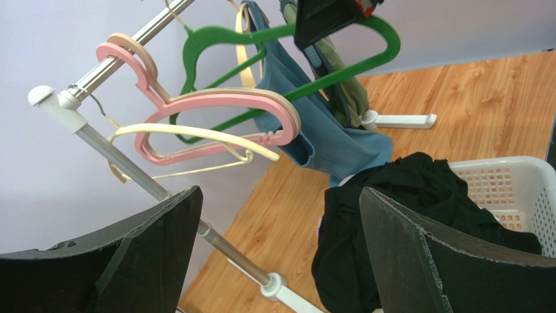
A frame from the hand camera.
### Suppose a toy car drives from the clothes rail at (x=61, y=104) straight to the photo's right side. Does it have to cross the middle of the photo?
yes

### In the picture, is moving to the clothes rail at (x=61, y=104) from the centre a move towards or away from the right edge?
away from

